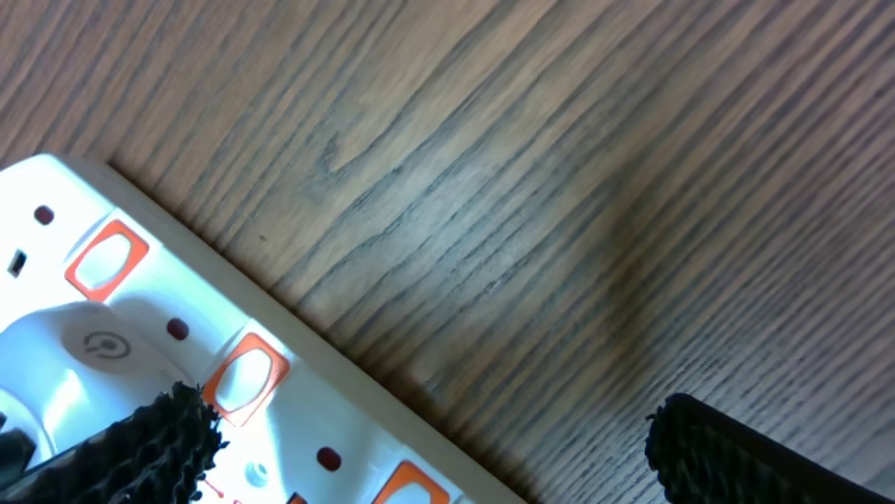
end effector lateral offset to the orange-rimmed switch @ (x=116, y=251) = Left 9 centimeters
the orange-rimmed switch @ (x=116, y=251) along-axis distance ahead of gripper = 4 centimeters
